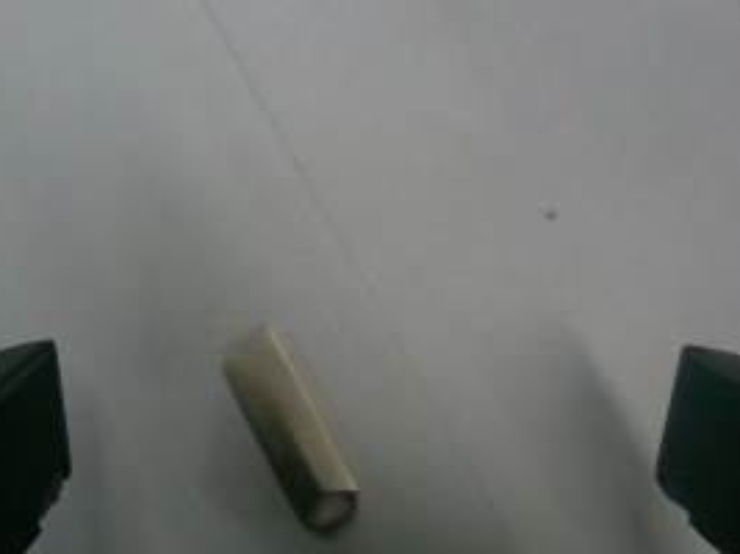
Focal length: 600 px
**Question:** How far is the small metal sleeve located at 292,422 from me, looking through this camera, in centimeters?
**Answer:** Around 11.4cm.

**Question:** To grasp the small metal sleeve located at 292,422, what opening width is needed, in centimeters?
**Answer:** Around 1.3cm.

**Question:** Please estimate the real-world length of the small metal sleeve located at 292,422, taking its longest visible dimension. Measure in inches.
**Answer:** Around 1.6in.

